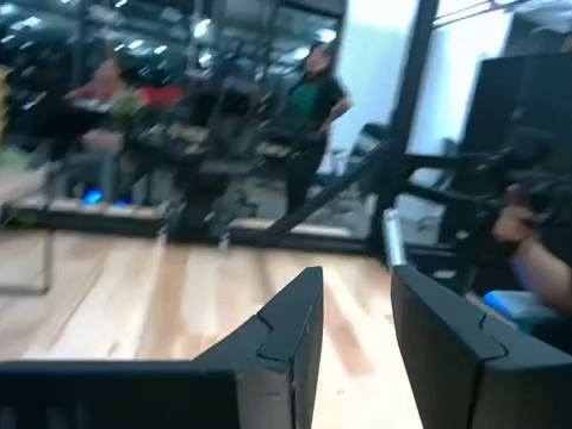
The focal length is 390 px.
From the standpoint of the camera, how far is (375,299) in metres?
0.625

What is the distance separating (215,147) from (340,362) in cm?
34.4

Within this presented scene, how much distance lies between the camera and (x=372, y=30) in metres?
3.249

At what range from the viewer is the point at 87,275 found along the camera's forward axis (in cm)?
56.8

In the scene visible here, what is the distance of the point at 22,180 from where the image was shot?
42.2 centimetres

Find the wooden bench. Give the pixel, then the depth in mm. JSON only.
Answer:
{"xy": [122, 286], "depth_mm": 552}

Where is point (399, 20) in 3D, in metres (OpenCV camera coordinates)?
(0.964, -1.634, 3.174)

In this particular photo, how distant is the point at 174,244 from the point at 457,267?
609mm

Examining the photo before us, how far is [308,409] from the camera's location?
7.7 cm

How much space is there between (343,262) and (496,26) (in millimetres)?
2887

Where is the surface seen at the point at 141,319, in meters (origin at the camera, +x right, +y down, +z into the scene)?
(-0.172, 0.127, 0.481)

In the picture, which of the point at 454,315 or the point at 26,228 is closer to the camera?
the point at 454,315

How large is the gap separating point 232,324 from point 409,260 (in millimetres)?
478

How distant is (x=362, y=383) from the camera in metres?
0.419

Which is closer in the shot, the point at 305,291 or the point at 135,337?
the point at 305,291

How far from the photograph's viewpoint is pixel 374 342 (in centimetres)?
50.2

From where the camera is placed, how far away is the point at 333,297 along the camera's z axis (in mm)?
612

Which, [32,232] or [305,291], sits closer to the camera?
[305,291]
